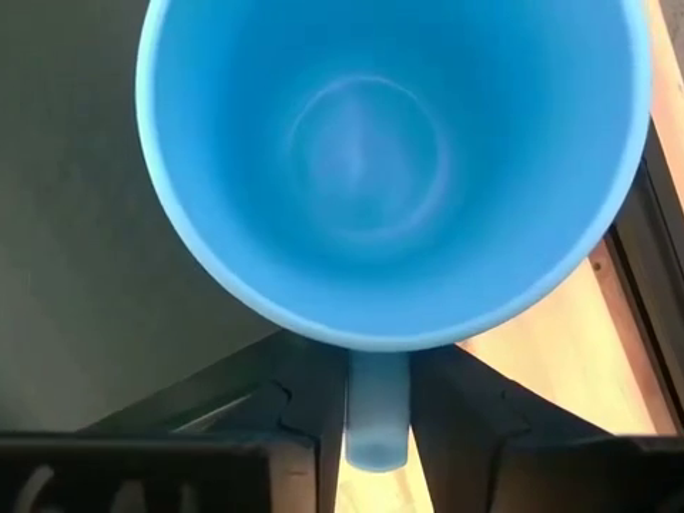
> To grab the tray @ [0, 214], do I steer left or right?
left
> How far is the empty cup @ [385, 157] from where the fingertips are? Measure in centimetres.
roughly 6 cm
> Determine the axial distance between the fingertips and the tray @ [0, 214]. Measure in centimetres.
roughly 7 cm
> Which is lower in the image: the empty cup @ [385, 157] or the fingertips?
the fingertips
